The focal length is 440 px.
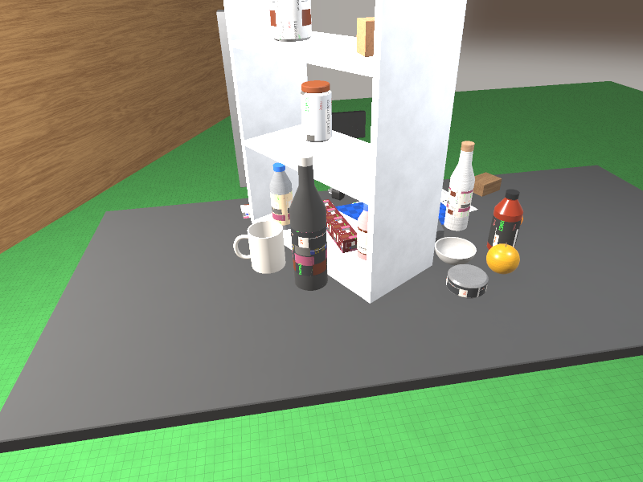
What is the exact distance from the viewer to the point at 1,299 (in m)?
2.384

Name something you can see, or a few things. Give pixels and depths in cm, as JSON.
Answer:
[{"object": "can", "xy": [467, 281], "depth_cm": 93.9}, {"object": "bottle", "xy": [505, 220], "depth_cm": 103.3}]

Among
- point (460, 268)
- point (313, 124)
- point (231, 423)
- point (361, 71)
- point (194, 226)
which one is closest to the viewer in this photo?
point (361, 71)

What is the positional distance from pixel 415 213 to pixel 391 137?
201 millimetres

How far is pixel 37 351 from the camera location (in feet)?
2.785

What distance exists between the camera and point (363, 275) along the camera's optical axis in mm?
1002

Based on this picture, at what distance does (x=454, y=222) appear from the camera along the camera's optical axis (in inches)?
46.02

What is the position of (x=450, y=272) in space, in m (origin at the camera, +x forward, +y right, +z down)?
(0.967, 0.280, 0.069)

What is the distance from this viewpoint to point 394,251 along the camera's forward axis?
3.020 feet

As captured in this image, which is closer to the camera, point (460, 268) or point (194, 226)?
point (460, 268)

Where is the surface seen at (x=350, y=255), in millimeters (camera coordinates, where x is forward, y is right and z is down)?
(1068, 70, 36)

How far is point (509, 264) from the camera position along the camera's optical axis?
3.204ft

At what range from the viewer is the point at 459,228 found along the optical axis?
1.176 metres

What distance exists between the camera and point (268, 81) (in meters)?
1.084

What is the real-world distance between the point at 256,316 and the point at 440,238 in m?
0.487

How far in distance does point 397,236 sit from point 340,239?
0.199m

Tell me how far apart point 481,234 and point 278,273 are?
1.779 ft

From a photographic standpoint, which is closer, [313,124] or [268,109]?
[313,124]
